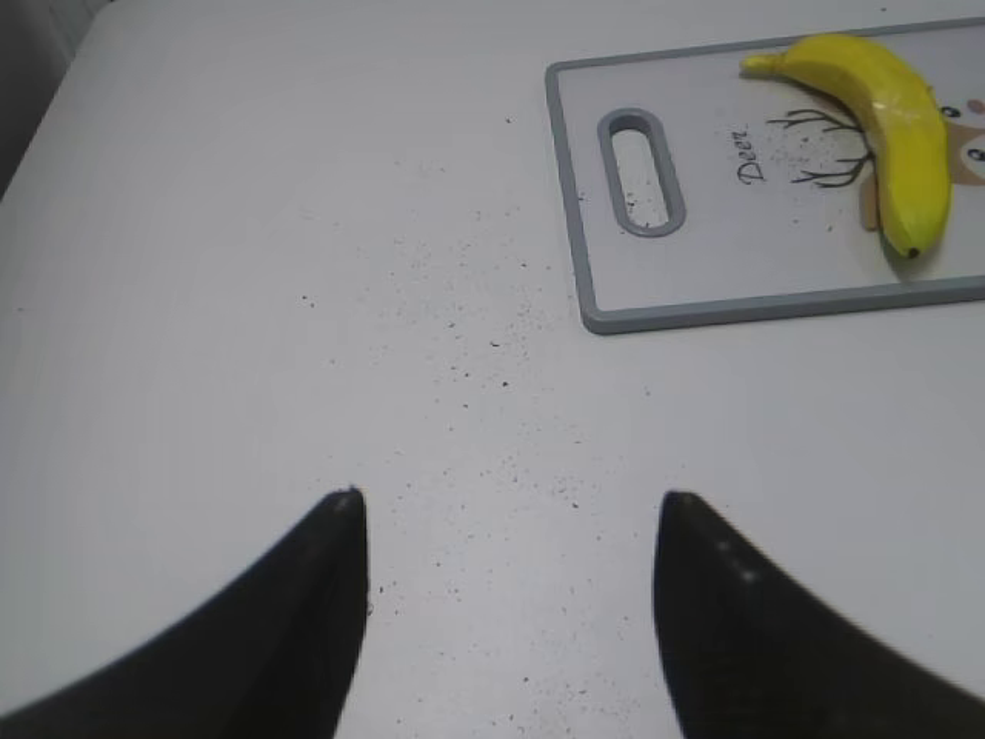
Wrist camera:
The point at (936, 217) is 3.7 centimeters above the table.
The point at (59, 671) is 0.0 centimeters above the table.
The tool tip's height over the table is 21.7 centimeters.
